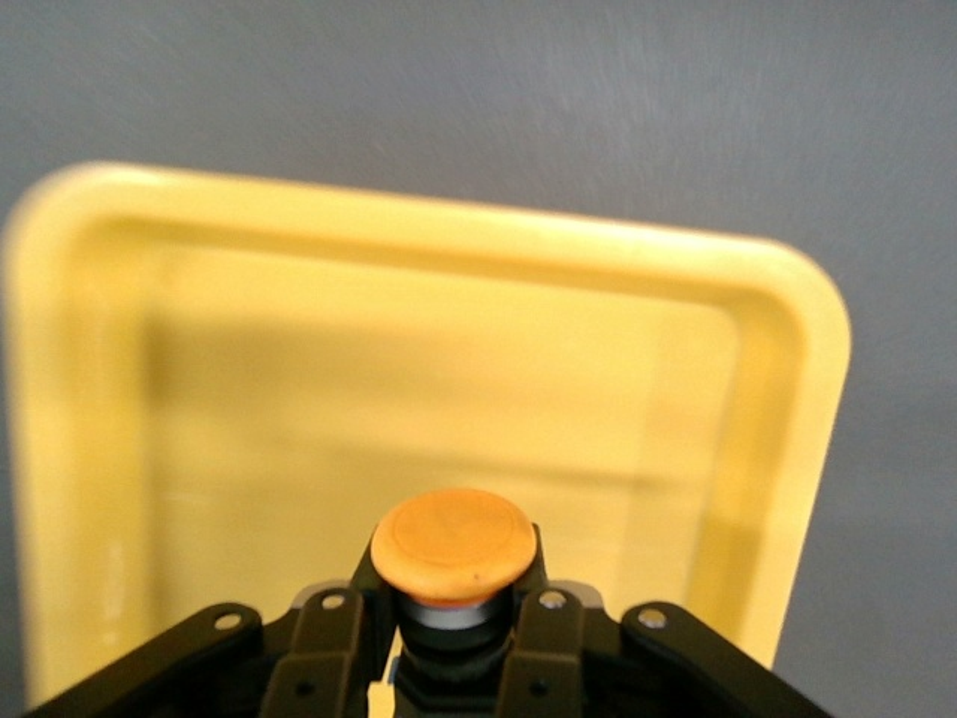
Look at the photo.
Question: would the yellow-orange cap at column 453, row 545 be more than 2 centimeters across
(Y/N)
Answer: Y

